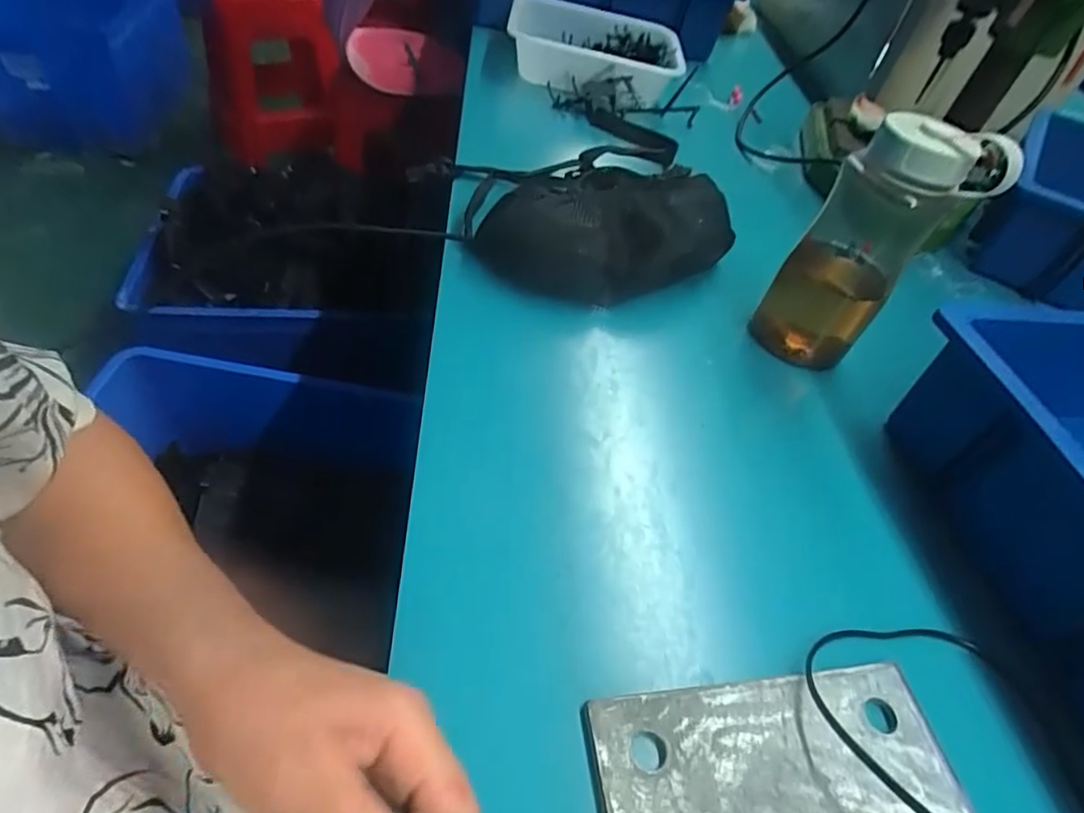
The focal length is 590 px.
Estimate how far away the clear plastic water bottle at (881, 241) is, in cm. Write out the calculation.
Edge pixels: (995, 133), (776, 357)
True size ≈ 26.3 cm
Size in pixels = √((995 - 776)² + (357 - 133)²) = 313 px
Depth = focal length · true size / size in pixels = 590 · 26.3 / 313 = 49.6 cm
